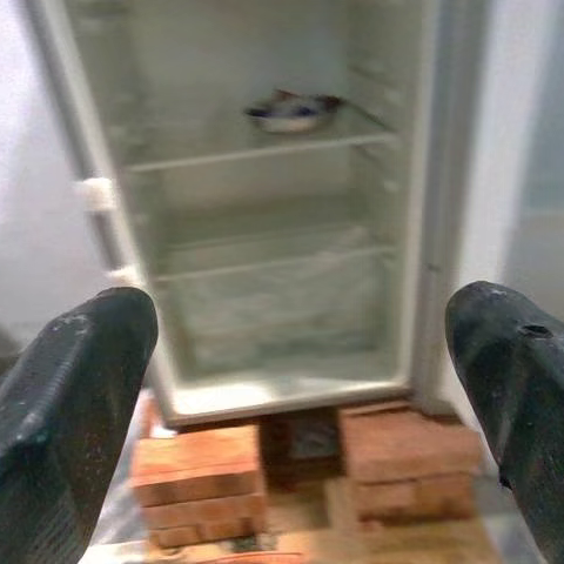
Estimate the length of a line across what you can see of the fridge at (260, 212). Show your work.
Real span ≈ 47.4 cm
Endpoints: (88, 212), (516, 212)
Span in the image = 516 - 88 = 428 px
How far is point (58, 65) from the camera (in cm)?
48.9
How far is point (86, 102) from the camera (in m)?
0.527
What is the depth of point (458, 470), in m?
0.766
